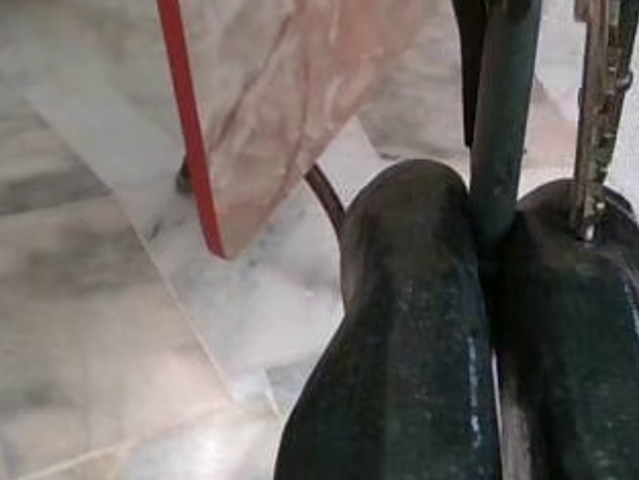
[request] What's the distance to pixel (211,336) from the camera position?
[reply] 95.4 centimetres
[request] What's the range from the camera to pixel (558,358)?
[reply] 6.5 centimetres
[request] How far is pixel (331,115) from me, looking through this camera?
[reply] 81.4 centimetres
